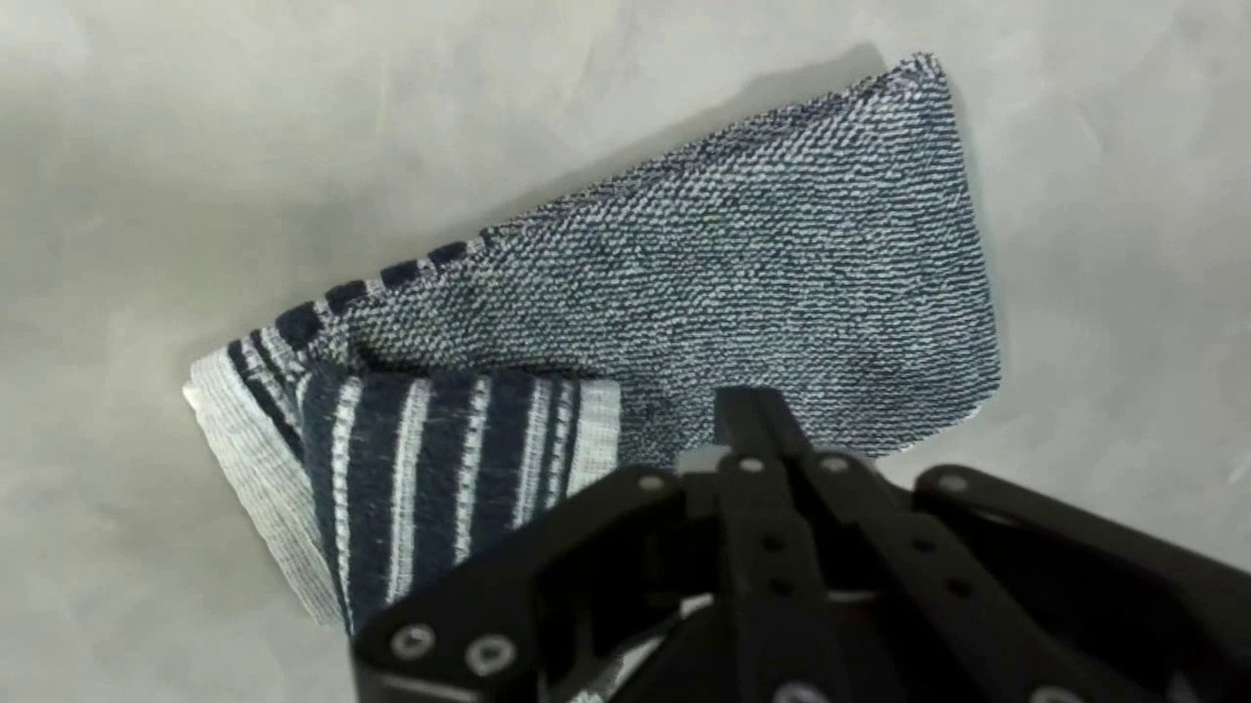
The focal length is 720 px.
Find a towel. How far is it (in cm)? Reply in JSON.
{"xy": [493, 372], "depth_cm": 26.9}
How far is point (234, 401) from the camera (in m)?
0.252
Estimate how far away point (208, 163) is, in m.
0.243
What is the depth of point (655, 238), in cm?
27.7
